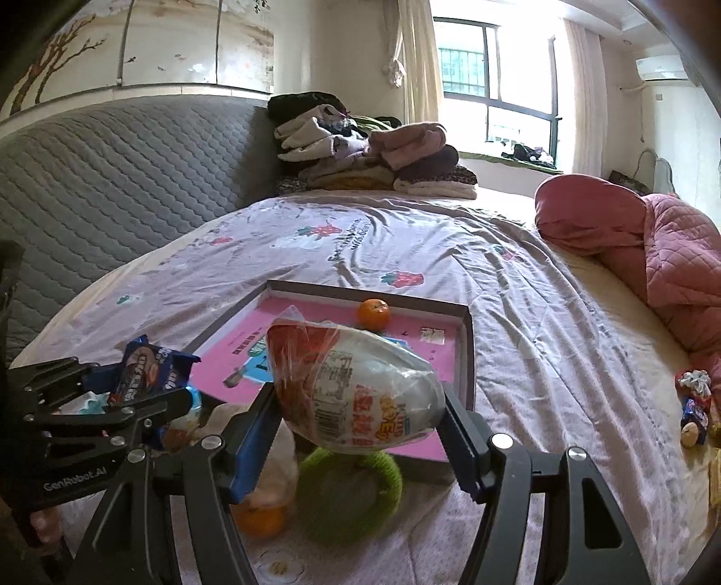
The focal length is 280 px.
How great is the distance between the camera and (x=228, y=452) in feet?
0.23

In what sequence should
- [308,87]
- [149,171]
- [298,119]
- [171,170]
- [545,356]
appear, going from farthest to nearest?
[308,87] → [298,119] → [171,170] → [149,171] → [545,356]

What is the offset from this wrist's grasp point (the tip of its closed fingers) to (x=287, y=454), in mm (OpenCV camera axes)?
(-46, 54, 29)

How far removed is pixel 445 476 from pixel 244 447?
0.16 m

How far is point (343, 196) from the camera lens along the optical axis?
3.020 ft

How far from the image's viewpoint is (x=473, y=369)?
24.3cm

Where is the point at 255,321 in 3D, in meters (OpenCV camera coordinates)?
(-0.143, 0.010, 0.367)

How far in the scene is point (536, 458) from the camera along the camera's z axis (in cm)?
6.6

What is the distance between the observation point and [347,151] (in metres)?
1.17

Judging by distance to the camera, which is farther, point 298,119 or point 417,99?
point 417,99

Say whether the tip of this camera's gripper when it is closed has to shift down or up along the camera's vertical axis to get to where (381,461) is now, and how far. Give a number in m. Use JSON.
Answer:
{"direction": "down", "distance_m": 0.056}

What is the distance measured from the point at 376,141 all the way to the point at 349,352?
130.8 cm

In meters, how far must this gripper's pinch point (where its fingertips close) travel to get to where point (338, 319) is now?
0.24

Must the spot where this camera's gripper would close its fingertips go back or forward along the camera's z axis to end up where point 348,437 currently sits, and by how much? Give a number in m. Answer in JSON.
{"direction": "back", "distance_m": 0.040}

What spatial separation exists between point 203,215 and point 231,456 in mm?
1070

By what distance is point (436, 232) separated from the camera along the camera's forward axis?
634 mm

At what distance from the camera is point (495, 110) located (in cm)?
231.7

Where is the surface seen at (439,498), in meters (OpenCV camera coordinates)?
(0.061, 0.138, 0.168)

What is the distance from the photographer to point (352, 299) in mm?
386

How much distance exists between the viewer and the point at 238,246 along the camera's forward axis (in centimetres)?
60.4

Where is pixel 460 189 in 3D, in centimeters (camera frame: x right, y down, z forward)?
(45.7, -56.0, 107.9)

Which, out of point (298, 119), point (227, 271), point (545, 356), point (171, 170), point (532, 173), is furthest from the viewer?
point (532, 173)

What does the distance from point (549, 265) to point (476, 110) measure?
3.15 meters

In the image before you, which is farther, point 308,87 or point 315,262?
point 308,87

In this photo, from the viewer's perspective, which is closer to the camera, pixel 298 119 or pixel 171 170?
pixel 171 170

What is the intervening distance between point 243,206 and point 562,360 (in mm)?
1238

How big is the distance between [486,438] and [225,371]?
0.28 m
